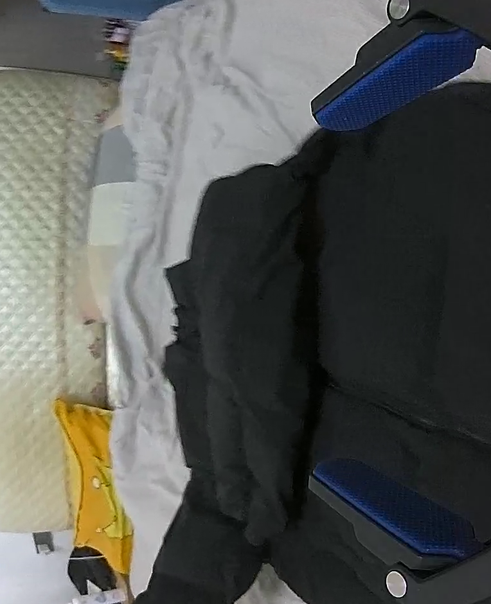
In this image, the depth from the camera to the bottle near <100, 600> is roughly 1.118 m.
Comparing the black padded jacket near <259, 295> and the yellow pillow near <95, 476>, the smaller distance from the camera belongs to the black padded jacket.
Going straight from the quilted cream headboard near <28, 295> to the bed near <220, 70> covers 0.961 m.
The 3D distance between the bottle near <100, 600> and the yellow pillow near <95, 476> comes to 0.567 m.
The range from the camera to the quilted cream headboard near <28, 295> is 1.174 m.
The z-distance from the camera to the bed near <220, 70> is 0.632 m.
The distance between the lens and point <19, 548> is 1.279 m.
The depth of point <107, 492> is 1.118 m.
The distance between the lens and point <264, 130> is 0.549 m.
